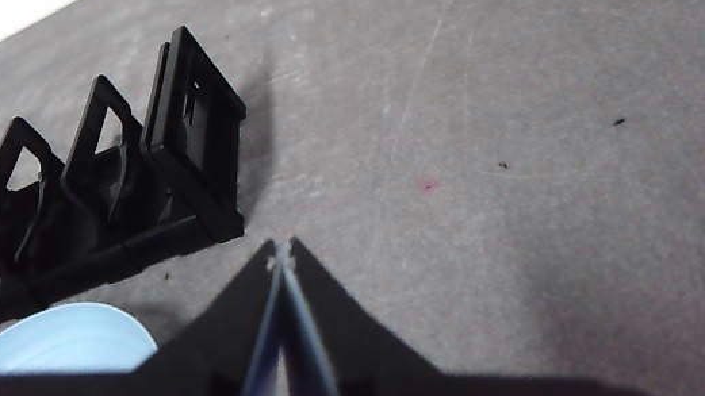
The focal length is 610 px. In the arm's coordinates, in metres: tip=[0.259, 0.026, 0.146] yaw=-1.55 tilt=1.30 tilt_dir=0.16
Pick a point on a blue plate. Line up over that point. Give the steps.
Blue plate: at (61, 342)
Going straight down, the gripper lands: below the image
Error right in the image ≈ -0.201 m
Error up in the image ≈ 0.109 m
Image right, in the arm's axes = (cos(yaw), sin(yaw)) = (cos(-1.55), sin(-1.55)) = (0.021, -1.000)
Image up, in the arm's axes = (-sin(yaw), cos(yaw)) = (1.000, 0.021)
Move = error right * image right + error up * image up = -0.201 * (0.021, -1.000) + 0.109 * (1.000, 0.021) = (0.105, 0.203) m
Goal = tip + move = (0.259, 0.026) + (0.105, 0.203) = (0.364, 0.229) m
Distance to move = sqrt(0.105^2 + 0.203^2) = 0.229 m
Lined up to begin with (within 0.02 m)? 0.229 >= 0.02, so no
